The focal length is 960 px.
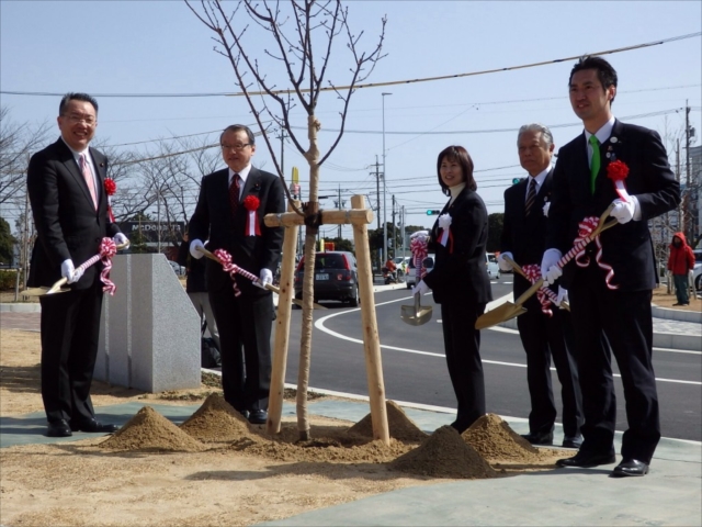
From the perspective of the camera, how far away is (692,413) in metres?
9.53

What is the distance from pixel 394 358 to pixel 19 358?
5434 millimetres

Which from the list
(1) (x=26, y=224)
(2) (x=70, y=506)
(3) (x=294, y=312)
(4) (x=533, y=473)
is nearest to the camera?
(2) (x=70, y=506)

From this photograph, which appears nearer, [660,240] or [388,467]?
[388,467]

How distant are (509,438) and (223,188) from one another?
8.91ft

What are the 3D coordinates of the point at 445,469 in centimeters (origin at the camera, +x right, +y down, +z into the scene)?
(50, 109, 509)

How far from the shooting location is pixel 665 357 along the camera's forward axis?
15.1m

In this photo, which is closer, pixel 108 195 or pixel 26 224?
pixel 108 195

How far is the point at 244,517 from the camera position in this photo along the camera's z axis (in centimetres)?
419

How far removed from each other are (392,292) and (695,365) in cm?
2813

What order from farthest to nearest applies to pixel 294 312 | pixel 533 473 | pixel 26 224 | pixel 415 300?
pixel 26 224 > pixel 294 312 > pixel 415 300 > pixel 533 473

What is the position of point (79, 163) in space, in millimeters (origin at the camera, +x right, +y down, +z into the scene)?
(-1907, -705, 6730)

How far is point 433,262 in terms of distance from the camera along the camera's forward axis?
640 cm

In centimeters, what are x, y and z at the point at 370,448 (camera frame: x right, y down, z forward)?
(11, 109, 565)

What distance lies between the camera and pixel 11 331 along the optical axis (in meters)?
17.0

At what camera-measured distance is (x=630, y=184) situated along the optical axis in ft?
16.4

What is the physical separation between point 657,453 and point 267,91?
3.46 m

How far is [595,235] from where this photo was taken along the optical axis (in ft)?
16.0

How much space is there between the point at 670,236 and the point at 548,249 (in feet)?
103

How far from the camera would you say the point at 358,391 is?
10.6 meters

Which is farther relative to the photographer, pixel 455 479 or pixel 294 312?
pixel 294 312

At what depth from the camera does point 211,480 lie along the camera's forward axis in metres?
4.92

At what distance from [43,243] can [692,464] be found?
14.5ft
